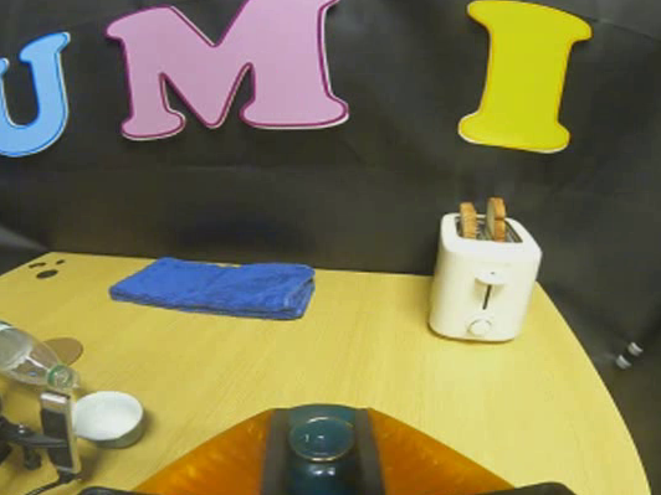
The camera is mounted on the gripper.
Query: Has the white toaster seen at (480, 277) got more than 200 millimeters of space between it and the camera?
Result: Yes
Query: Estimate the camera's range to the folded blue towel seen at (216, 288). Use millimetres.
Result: Estimated at 623 millimeters.
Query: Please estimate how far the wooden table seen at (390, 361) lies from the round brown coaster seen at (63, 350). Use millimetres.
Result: Looks like 477 millimeters.
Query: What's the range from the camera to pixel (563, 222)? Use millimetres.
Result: Somewhere near 568 millimeters.
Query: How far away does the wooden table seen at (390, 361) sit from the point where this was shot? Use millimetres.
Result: Around 442 millimeters.
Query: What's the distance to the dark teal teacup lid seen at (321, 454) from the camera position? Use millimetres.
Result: About 108 millimeters from the camera.
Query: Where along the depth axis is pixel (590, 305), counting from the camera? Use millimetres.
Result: Roughly 637 millimeters from the viewpoint.
